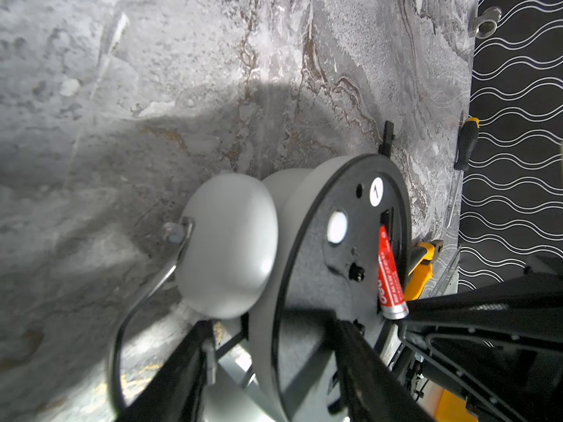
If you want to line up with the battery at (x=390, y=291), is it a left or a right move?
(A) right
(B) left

(A)

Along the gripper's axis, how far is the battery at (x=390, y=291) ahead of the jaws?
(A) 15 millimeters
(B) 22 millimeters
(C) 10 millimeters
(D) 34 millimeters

(D)

